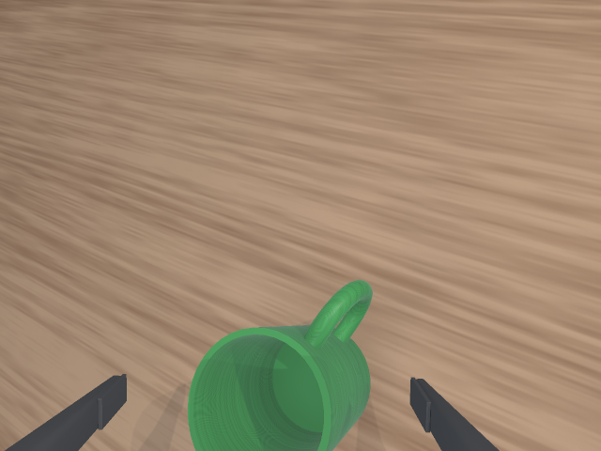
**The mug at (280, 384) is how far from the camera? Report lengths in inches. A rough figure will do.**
10

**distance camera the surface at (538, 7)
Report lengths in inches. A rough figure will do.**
10

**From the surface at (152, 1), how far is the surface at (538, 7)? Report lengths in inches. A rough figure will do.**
14

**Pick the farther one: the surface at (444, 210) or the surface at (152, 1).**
surface at (152, 1)

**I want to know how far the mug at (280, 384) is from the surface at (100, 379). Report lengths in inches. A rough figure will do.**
6

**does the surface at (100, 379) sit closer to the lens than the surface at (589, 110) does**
No.

